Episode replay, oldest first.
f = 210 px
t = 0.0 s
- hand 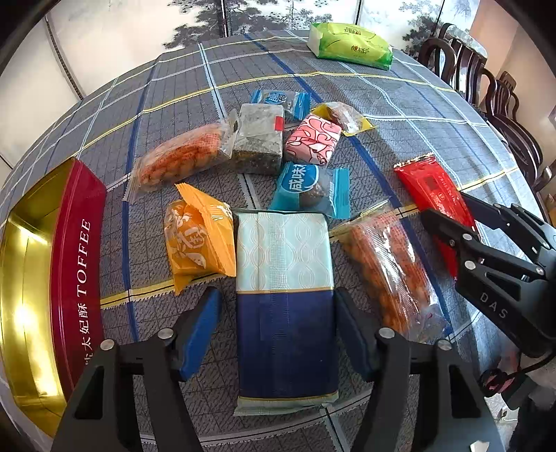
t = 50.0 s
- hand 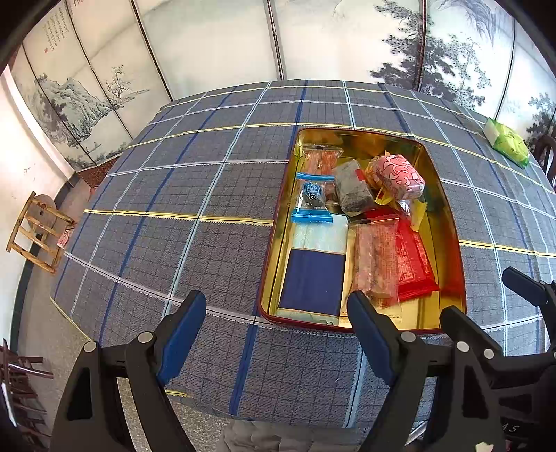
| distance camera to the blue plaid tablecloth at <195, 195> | 11.5 inches |
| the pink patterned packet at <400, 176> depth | 6.8 inches |
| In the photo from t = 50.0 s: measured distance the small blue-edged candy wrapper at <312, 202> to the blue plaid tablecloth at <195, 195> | 6.9 inches |
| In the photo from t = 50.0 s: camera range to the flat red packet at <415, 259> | 7.2 inches |
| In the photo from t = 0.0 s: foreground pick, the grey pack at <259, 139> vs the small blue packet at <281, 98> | the grey pack |
